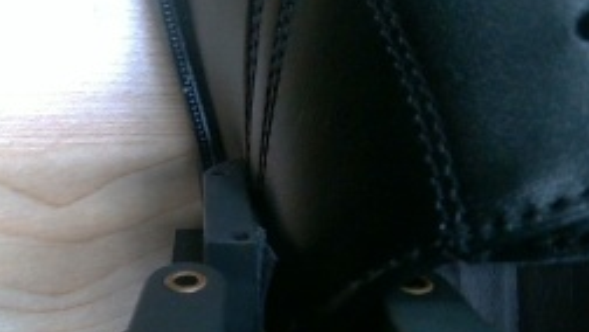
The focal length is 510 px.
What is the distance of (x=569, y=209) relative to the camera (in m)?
0.066

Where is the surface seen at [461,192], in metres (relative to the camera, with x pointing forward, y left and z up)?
(0.069, -0.021, -0.004)

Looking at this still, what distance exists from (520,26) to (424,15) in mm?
11

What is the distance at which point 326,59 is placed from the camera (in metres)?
0.079

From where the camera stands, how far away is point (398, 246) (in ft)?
0.237

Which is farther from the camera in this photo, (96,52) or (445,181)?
(96,52)

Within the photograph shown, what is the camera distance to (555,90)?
0.066 meters

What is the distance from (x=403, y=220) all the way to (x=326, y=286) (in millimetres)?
16

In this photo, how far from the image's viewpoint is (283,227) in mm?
88

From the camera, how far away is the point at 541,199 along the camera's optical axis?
6.6 centimetres

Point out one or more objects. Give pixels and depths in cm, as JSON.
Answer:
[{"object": "shoe", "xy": [477, 66], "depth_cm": 6.8}]

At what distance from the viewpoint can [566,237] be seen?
0.219ft

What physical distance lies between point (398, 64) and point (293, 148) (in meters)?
0.023

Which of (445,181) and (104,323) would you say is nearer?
(445,181)

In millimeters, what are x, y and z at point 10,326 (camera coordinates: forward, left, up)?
(126, 77, -44)

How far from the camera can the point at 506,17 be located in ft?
0.219

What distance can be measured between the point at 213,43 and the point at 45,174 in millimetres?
59
